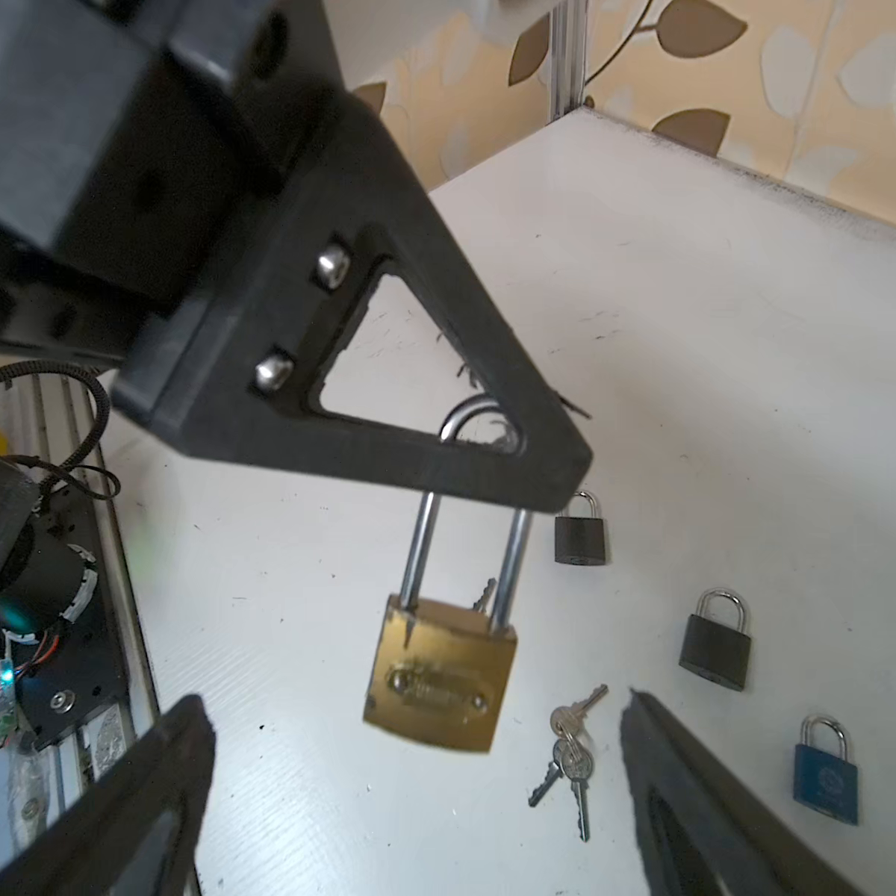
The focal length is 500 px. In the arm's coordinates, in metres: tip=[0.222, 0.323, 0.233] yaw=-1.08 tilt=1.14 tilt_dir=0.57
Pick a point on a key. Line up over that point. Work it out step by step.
Key: pixel (566, 720)
Where the gripper would land: (424, 737)
Gap right in the picture ≈ 0.051 m
Gap up in the picture ≈ 0.038 m
Picture right, in the arm's axes = (cos(yaw), sin(yaw)) = (cos(-1.08), sin(-1.08)) = (0.471, -0.882)
Picture up, in the arm's axes = (-sin(yaw), cos(yaw)) = (0.882, 0.471)
Move = gap right × picture right + gap up × picture up = 0.051 × (0.471, -0.882) + 0.038 × (0.882, 0.471) = (0.058, -0.027) m
Target = tip + move = (0.222, 0.323) + (0.058, -0.027) = (0.280, 0.296) m
Length of the move = √(0.058² + (-0.027)²) = 0.064 m
Lined up before moving (within 0.02 m)? 0.064 ≥ 0.02, so no
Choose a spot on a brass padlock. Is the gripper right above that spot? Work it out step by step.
Brass padlock: pixel (446, 648)
Where the gripper would land: (424, 737)
Gap right in the picture ≈ 0.006 m
Gap up in the picture ≈ 0.014 m
Picture right, in the arm's axes = (cos(yaw), sin(yaw)) = (cos(-1.08), sin(-1.08)) = (0.471, -0.882)
Picture up, in the arm's axes = (-sin(yaw), cos(yaw)) = (0.882, 0.471)
Move = gap right × picture right + gap up × picture up = 0.006 × (0.471, -0.882) + 0.014 × (0.882, 0.471) = (0.015, 0.001) m
Target = tip + move = (0.222, 0.323) + (0.015, 0.001) = (0.237, 0.324) m
Length of the move = √(0.015² + 0.001²) = 0.015 m
Lined up (within 0.02 m)? 0.015 < 0.02, so yes
